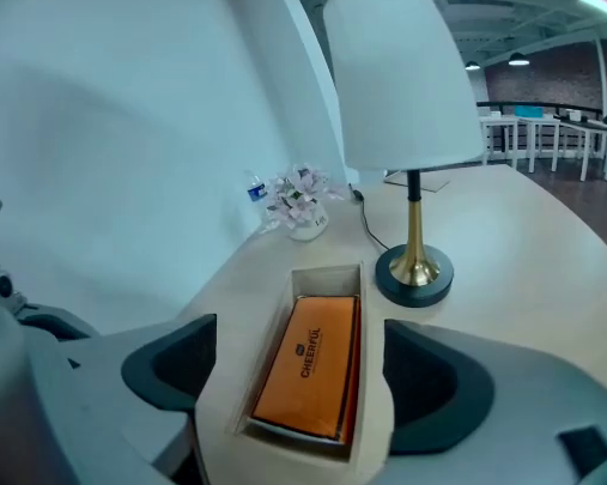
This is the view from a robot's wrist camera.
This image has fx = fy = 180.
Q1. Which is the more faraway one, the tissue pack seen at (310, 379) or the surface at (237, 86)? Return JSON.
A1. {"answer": "surface at (237, 86)"}

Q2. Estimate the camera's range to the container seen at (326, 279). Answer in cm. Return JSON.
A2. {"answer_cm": 27.3}

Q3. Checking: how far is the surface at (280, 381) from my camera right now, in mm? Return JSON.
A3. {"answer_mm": 151}

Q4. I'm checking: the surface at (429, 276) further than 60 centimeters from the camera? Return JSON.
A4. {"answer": false}

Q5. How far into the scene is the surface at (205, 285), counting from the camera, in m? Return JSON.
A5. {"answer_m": 0.467}

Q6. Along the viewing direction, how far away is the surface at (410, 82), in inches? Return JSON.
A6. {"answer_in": 3.8}

